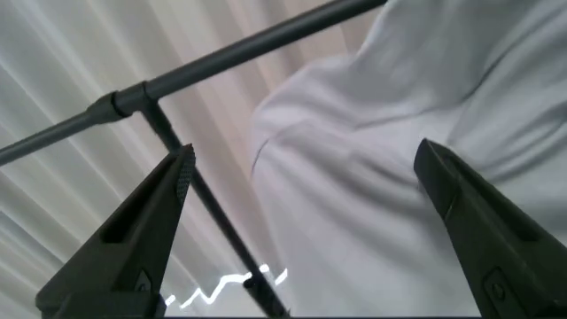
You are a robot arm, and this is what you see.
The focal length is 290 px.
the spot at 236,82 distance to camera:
40 in
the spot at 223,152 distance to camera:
46 in
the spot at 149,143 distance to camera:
45 in
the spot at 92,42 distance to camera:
36 in
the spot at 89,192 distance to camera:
49 in
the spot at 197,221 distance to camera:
55 in
